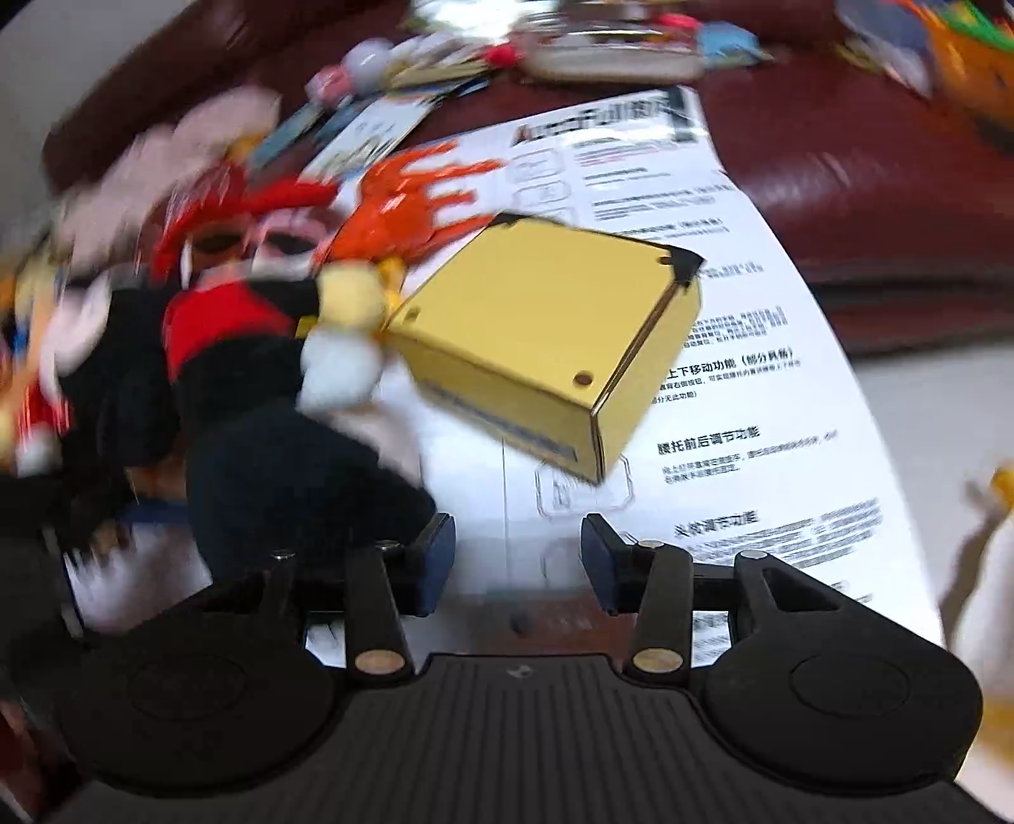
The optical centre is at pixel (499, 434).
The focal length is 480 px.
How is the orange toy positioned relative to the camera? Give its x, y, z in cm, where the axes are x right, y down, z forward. (-7.8, -11.6, 26.6)
